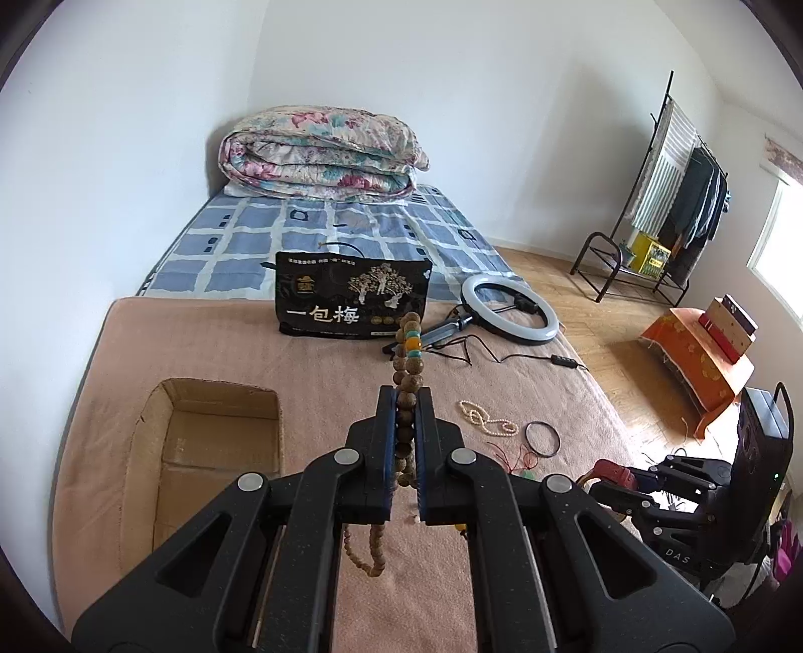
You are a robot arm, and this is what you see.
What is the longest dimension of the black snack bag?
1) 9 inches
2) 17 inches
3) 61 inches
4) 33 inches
1
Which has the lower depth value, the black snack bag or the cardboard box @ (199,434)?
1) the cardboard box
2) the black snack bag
1
